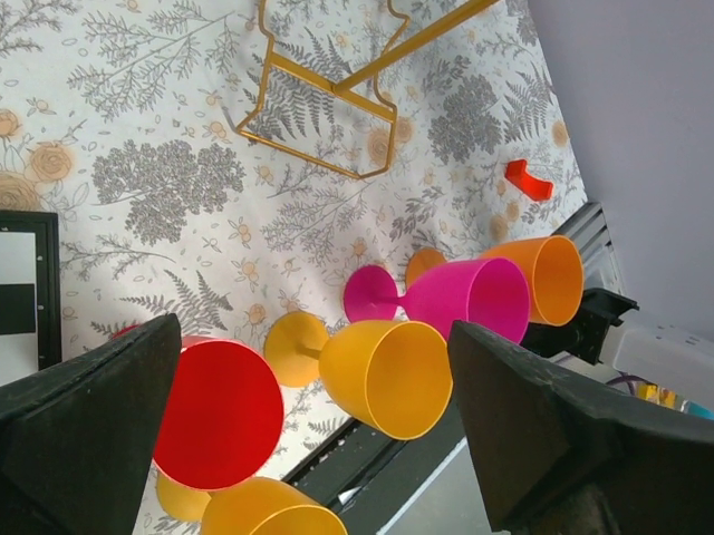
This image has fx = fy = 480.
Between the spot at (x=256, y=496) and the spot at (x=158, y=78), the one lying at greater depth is the spot at (x=158, y=78).
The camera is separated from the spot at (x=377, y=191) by 54.5 centimeters.
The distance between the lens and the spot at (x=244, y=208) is 44.7 centimeters.
